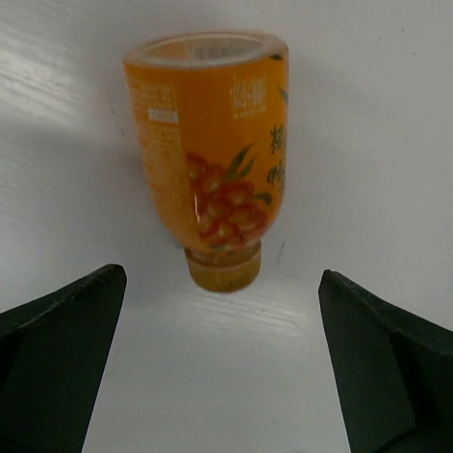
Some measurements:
**Question:** Is 14 centimeters more than the distance from the fingertips to the orange bottle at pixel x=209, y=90? True or false?
**Answer:** true

